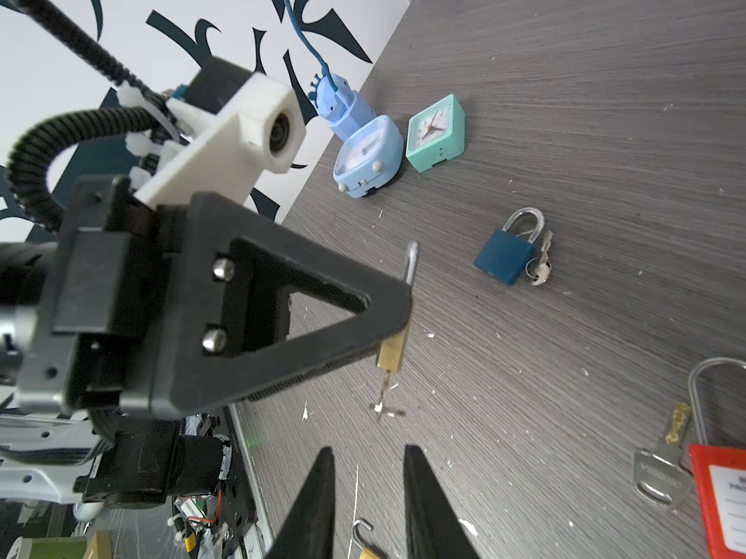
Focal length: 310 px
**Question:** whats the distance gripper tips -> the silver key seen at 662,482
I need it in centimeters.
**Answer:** 17.6 centimeters.

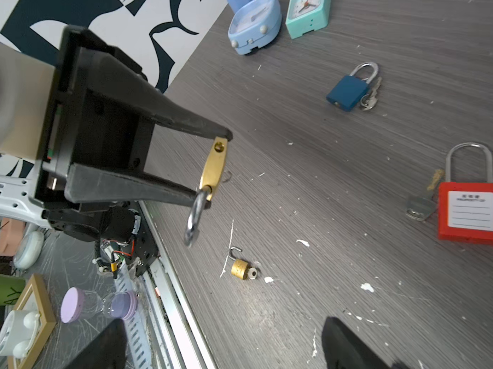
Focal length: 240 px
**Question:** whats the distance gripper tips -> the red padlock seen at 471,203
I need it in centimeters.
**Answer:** 23.3 centimeters.

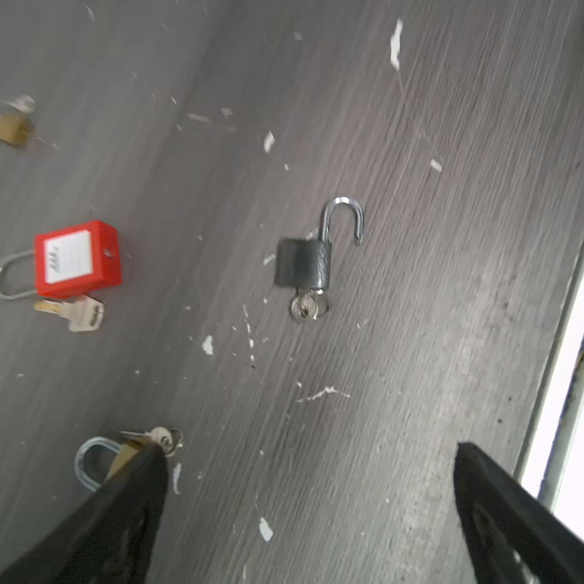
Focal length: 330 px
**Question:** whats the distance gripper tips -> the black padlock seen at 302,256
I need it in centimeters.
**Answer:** 12.5 centimeters.

